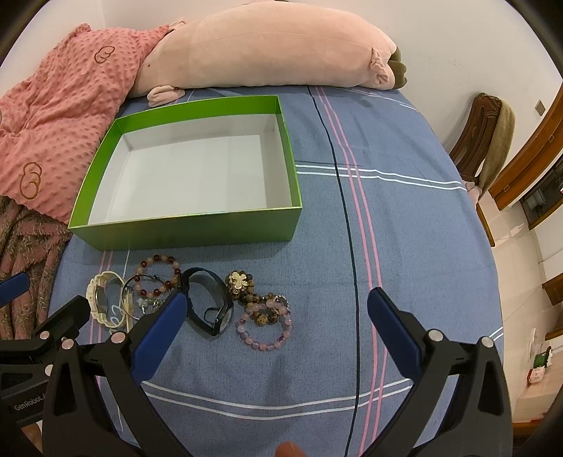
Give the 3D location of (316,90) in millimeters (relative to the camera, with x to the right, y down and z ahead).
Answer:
(90, -332, 435)

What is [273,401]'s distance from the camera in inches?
6.88

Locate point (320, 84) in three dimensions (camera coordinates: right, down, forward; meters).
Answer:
(0.100, -0.346, 0.426)

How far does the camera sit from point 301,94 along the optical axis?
41.8 centimetres

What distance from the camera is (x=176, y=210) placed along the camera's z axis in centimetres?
26.5

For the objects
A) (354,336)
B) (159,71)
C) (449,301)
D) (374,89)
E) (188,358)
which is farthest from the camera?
(374,89)

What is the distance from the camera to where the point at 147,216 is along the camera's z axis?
25.8cm

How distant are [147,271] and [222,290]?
0.103 metres

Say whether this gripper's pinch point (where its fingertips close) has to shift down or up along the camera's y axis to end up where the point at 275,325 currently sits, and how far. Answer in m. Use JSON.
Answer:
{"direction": "down", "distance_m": 0.066}

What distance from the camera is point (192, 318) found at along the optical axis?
0.203 metres

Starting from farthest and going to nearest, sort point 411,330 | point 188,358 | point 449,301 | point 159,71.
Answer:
point 159,71 > point 449,301 > point 188,358 > point 411,330

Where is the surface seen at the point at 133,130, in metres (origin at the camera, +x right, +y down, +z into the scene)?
(-0.247, -0.169, 0.279)

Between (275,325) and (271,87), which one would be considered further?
(271,87)

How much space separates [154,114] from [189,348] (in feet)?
1.094

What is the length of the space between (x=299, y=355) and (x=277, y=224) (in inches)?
5.59

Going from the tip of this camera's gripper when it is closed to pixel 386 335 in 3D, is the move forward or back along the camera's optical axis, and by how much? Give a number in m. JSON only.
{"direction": "back", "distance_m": 0.046}

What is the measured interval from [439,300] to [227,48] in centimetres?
58.2

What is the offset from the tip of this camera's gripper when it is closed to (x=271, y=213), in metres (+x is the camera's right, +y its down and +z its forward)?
(-0.007, -0.051, 0.068)

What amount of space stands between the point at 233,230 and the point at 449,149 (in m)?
1.277

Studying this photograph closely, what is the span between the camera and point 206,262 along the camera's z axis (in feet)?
0.790

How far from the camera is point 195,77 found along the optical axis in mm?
358

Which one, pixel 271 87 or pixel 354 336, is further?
pixel 271 87

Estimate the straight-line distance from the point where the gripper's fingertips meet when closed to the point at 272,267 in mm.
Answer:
116

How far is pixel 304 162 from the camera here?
32.0cm

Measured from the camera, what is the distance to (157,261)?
0.767 ft

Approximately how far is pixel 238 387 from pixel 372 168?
1.192 feet

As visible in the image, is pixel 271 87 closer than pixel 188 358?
No
